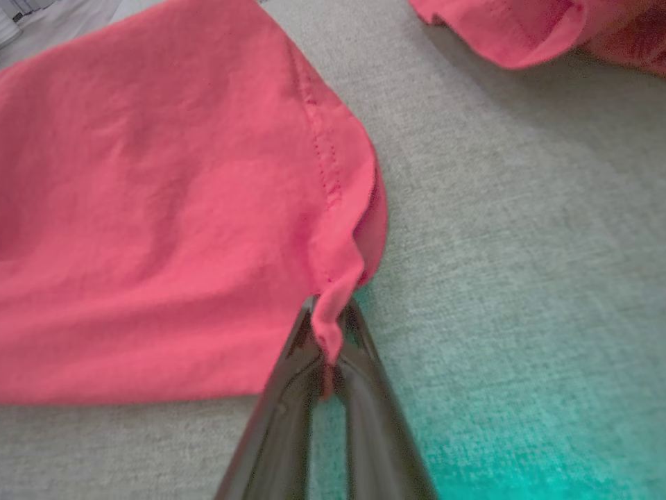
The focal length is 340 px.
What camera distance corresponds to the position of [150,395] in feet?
0.314

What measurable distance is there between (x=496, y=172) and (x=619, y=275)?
0.146 feet

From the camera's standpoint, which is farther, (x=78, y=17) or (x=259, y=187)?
(x=78, y=17)

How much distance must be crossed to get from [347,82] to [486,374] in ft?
0.435

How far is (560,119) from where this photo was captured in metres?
0.118

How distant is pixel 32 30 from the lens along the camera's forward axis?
232.9 cm

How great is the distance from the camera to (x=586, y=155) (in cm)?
10.7

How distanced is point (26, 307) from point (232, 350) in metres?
0.082

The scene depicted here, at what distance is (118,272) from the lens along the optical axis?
0.119 m

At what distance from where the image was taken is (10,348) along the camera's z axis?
0.355 feet

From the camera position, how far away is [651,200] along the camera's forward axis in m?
0.094

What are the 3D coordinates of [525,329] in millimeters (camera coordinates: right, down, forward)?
(47, 20, 83)

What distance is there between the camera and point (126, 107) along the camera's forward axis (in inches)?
5.08

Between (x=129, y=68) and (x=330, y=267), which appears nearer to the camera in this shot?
(x=330, y=267)

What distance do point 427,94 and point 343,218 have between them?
67 millimetres

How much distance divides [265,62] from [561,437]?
5.83 inches

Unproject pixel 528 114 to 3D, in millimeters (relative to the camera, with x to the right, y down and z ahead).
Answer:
(67, -46, 122)

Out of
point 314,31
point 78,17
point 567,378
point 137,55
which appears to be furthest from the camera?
point 78,17

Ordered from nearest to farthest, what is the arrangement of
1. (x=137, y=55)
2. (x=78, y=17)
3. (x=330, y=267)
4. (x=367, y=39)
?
(x=330, y=267) < (x=137, y=55) < (x=367, y=39) < (x=78, y=17)

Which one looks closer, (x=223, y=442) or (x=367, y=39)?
(x=223, y=442)

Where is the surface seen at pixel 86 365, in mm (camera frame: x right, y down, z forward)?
(-80, 37, 104)

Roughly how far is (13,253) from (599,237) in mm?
202

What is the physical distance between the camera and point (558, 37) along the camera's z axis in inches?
3.97
